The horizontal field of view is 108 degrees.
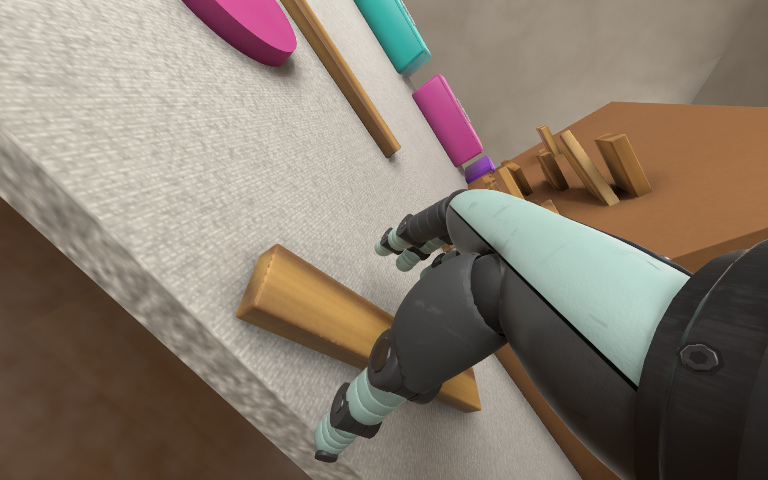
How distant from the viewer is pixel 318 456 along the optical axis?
4.61 inches

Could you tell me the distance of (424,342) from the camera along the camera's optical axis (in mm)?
81

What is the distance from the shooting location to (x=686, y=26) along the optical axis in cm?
195.5

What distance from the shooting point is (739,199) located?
30.1cm

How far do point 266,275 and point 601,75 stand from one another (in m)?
3.004

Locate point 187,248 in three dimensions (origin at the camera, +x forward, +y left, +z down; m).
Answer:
(0.131, 0.092, 0.004)

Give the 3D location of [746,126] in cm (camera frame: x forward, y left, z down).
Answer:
(38.7, -50.4, -15.8)

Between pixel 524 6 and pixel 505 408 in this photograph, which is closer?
pixel 505 408

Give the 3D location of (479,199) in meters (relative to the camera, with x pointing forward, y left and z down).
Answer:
(0.101, -0.035, -0.015)

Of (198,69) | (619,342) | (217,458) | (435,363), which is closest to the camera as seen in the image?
(619,342)

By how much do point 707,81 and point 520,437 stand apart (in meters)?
3.131

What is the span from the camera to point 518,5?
2.123 m

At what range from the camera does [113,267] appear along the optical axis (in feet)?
0.393

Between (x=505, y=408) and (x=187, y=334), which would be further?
(x=505, y=408)

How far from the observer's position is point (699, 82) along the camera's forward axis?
2.065 metres

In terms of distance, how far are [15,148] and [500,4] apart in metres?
2.903

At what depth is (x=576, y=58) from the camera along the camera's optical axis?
85.68 inches

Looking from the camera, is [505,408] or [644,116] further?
[644,116]

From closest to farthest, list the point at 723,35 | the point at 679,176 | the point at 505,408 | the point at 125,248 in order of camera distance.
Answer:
the point at 125,248 → the point at 505,408 → the point at 679,176 → the point at 723,35

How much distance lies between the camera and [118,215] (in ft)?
0.376

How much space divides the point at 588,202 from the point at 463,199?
0.476m

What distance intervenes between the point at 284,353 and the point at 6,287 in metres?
0.785

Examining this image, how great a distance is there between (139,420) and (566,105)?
3.078 m
